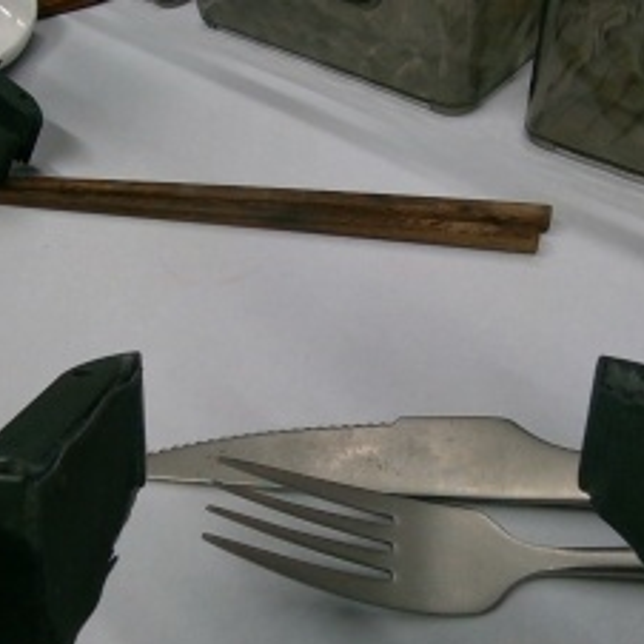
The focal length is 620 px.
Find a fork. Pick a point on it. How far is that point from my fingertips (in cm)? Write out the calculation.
Where the fingertips would meet: at (350, 378), depth: about 11.2 cm
Fork: at (445, 562), depth: about 12.5 cm
Ahead = object depth - fingertip depth = 12.5 - 11.2 = 1.3 cm
Right of the fingertips: about 2.0 cm
Down from the fingertips: about 3.8 cm
Total distance = sqrt(ahead^2 + right^2 + down^2) = sqrt(1.3^2 + 2.0^2 + 3.8^2) = 4.5 cm
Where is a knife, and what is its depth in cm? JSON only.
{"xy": [471, 457], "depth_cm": 13.9}
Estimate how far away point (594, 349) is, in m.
0.152
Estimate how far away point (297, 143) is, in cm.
22.2
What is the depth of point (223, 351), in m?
0.168
